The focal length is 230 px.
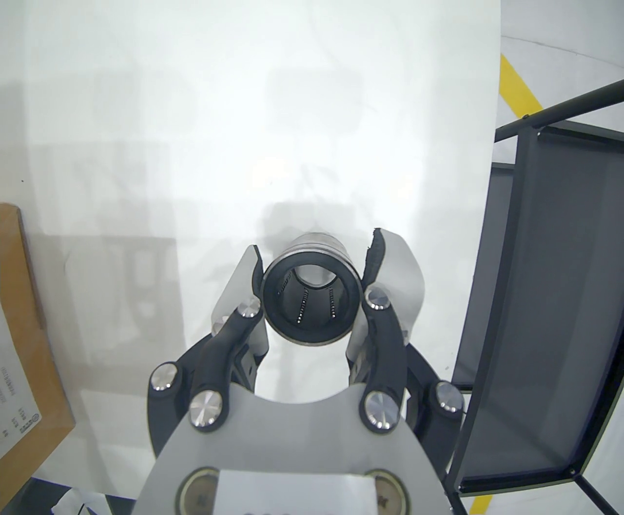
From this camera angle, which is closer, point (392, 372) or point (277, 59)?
point (392, 372)

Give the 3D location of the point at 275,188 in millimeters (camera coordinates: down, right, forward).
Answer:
(-45, -22, 176)

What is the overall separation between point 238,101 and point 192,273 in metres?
0.14

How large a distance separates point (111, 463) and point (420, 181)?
1.410 feet

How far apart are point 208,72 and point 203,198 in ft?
0.29

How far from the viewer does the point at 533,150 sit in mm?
368

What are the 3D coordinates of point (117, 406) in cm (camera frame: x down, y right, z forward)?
(15.7, -18.5, 21.8)

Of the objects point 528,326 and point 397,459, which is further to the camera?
point 528,326

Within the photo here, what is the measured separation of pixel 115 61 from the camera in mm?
157

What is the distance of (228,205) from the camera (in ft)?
0.59

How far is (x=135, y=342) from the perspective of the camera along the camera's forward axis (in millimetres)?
203

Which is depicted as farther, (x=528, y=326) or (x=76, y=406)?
(x=528, y=326)

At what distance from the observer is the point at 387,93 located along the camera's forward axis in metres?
0.16

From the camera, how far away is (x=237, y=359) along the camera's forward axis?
7.8 cm

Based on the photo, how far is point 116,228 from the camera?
0.595 feet

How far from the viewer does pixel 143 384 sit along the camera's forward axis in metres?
0.21

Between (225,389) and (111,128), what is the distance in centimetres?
20.6
